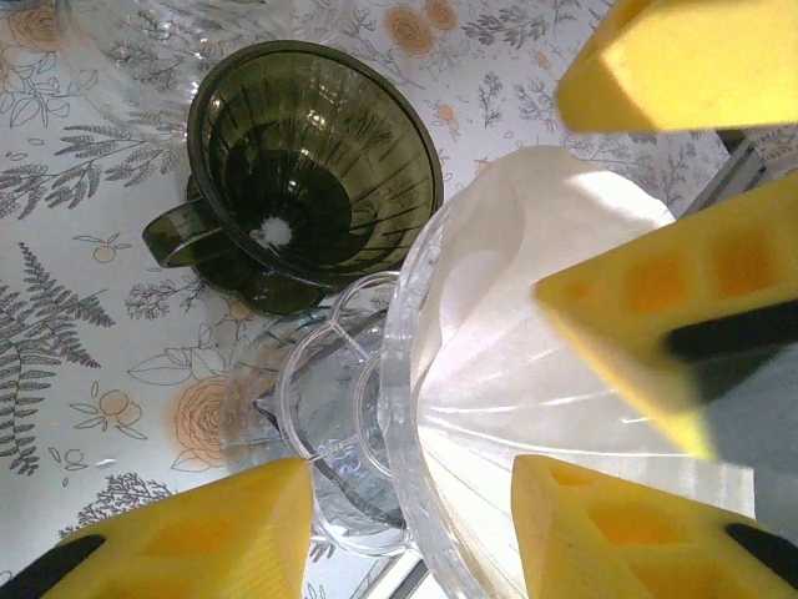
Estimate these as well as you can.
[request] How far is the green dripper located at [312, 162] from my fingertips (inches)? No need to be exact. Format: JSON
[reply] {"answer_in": 7}
